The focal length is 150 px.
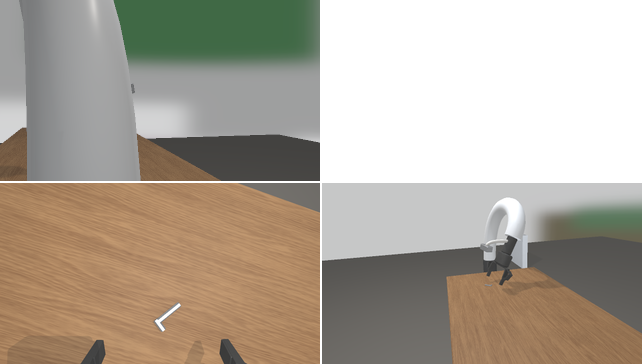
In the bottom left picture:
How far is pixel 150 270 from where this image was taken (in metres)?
0.173

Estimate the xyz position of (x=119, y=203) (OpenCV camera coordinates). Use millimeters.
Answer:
(-48, -82, 182)

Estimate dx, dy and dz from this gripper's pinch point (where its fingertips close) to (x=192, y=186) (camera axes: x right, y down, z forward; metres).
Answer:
(0.039, -0.176, 0.056)

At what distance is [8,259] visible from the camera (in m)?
0.160

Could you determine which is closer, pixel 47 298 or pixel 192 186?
pixel 47 298

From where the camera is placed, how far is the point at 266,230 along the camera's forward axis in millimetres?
194

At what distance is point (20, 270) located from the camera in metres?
0.160

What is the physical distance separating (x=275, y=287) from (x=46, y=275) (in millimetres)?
258

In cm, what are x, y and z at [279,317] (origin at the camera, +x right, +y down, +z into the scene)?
(13.8, 5.1, 17.8)

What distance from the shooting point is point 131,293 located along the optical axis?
167mm

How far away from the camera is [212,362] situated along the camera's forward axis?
6.42 inches

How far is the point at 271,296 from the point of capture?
18.1cm

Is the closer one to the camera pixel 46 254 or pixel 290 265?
pixel 46 254

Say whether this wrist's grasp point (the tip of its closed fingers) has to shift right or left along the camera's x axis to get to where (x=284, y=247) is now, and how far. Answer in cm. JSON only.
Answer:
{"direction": "right", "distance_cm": 15.4}

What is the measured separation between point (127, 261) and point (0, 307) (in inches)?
5.21

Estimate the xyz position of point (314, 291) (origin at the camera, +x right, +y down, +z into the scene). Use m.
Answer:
(0.187, 0.021, 0.187)

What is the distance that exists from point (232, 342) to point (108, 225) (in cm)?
19.1

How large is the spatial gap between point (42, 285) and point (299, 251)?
11.95 inches

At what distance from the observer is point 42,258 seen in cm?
16.4

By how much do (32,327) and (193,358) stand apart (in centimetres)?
16.6

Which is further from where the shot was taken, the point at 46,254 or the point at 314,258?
the point at 314,258

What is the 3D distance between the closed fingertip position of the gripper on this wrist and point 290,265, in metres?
0.184

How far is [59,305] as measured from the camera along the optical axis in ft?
0.518

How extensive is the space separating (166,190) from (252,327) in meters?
0.191
